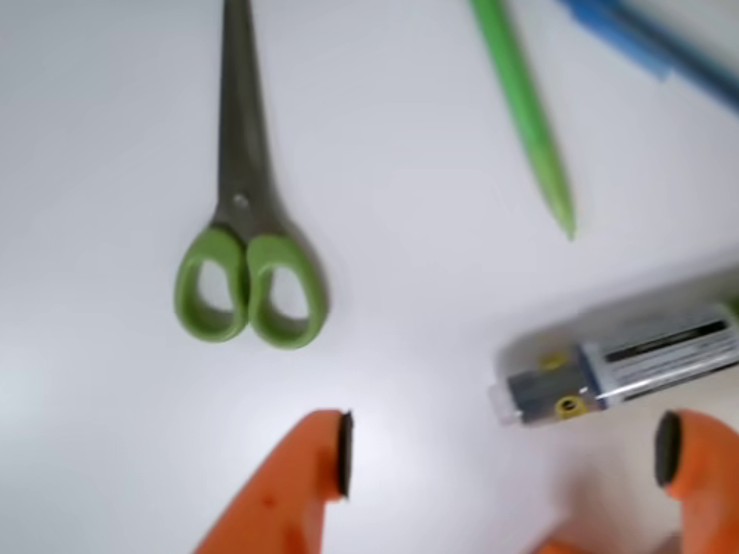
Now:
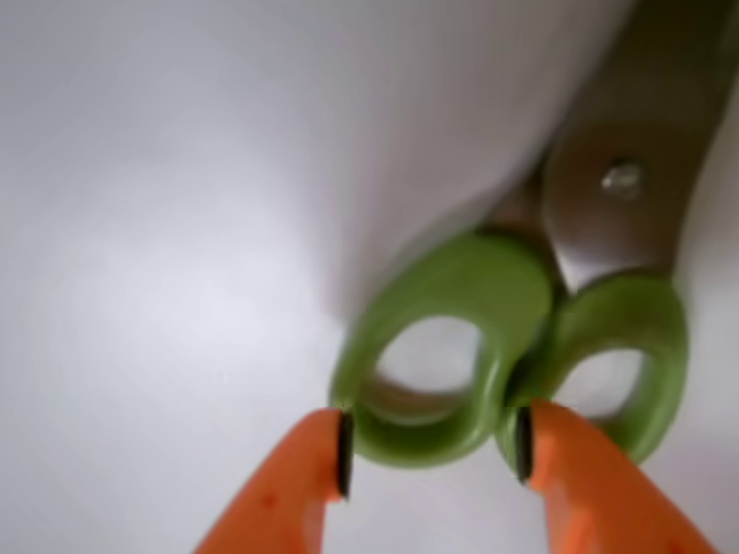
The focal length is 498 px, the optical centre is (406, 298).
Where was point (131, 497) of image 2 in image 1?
[116, 392]
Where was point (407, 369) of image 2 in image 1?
[208, 291]
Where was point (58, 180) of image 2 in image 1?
[76, 233]
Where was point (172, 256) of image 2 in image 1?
[113, 256]
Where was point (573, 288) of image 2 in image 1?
[246, 242]
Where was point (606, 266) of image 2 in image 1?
[253, 231]
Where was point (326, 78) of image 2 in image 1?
[146, 183]
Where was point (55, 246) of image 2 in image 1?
[77, 259]
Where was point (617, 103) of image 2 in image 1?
[229, 173]
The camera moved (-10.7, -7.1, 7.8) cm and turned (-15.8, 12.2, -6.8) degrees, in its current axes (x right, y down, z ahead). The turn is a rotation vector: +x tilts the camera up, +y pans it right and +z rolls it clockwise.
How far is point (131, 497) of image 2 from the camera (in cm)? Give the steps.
Match in image 1: (116, 392)
Lens distortion: small
Corrected for the turn = (116, 392) rotated by (15.8, -12.2, 6.8) degrees = (-49, 210)
Shift in y = 210 - 497 = -287 px
Pixels from centre = 210 - 298 = -88 px
Depth = (focal length · move down - pixels from centre · move ahead) / shift = (498 · (-7.1) - (-88) · 7.8) / (-287) = (-3535.8 - (-686.4)) / (-287) = -2849.4 / (-287) = 9.9 cm
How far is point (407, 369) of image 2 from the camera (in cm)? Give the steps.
Match in image 1: (208, 291)
Lens distortion: small
Corrected for the turn = (208, 291) rotated by (15.8, -12.2, 6.8) degrees = (68, 104)
Shift in x = 68 - 407 = -339 px
Pixels from centre = 68 - 406 = -338 px
Depth = (focal length · move right - pixels from centre · move ahead) / shift = (498 · (-10.7) - (-338) · 7.8) / (-339) = (-5328.6 - (-2636.4)) / (-339) = -2692.2 / (-339) = 7.9 cm
